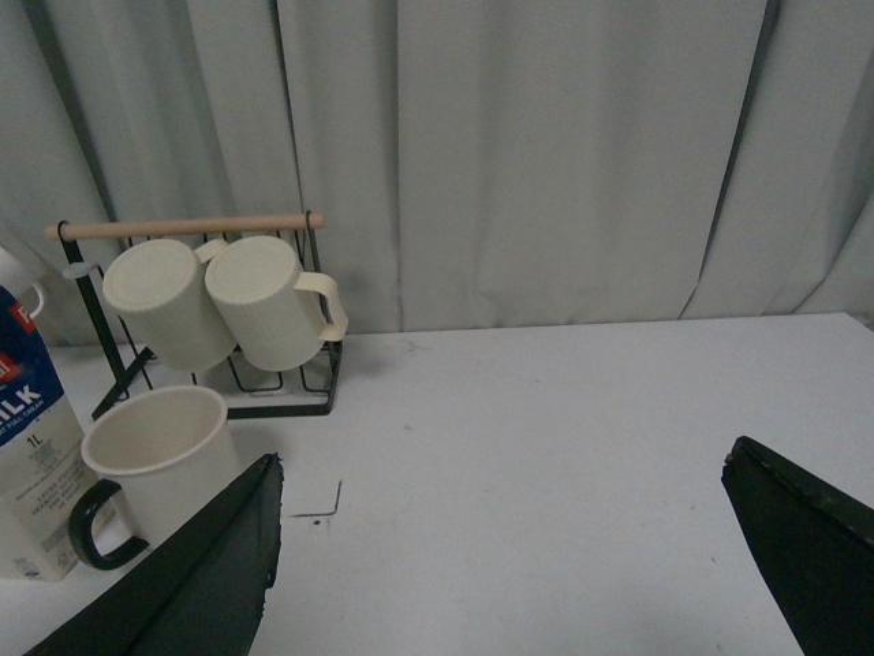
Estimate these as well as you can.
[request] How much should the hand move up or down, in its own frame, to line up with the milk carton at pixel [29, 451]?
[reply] The gripper should go 16.4cm down.
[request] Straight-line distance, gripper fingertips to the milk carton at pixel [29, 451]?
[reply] 36.1cm away.
